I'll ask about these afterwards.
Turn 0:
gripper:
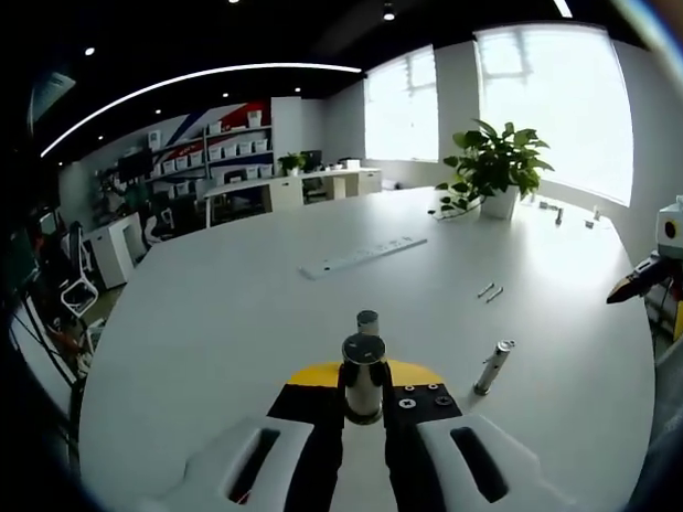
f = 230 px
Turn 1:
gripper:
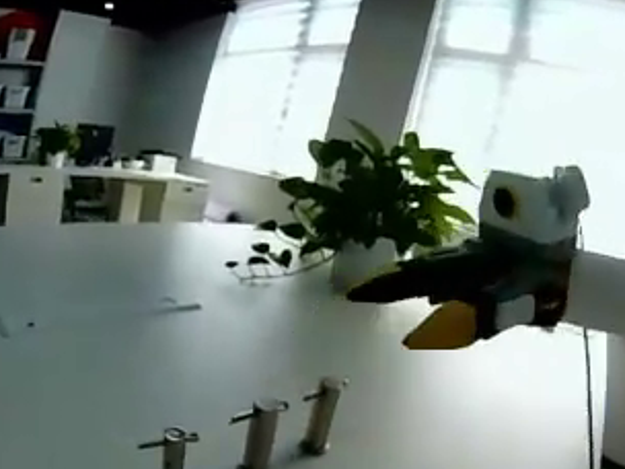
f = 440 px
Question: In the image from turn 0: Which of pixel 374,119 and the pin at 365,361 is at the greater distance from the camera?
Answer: Pixel 374,119

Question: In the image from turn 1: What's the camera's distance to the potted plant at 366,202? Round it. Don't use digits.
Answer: Thirty-five inches

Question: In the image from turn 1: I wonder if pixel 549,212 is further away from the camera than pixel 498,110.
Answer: No

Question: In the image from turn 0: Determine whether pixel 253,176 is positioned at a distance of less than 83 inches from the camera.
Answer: No

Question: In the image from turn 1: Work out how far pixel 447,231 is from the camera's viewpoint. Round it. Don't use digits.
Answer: Thirty-eight inches

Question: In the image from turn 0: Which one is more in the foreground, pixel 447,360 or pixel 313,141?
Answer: Pixel 447,360

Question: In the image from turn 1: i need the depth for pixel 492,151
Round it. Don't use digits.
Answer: One hundred inches

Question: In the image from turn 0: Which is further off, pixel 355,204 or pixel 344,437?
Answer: Pixel 355,204

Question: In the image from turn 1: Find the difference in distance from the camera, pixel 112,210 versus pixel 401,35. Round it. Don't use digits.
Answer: Thirty-nine inches

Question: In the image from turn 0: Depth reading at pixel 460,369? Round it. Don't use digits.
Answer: Eight inches

